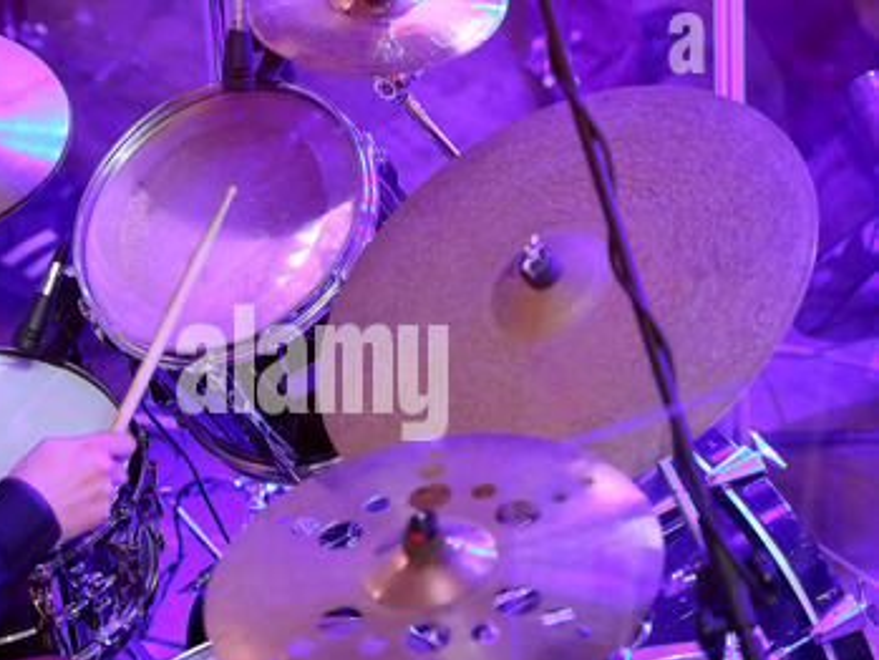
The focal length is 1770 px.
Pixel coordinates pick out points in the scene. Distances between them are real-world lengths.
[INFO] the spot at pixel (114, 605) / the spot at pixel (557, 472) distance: 0.7m
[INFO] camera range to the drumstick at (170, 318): 1.6m
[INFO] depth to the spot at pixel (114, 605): 2.0m
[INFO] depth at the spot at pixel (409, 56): 2.0m
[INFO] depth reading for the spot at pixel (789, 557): 1.8m
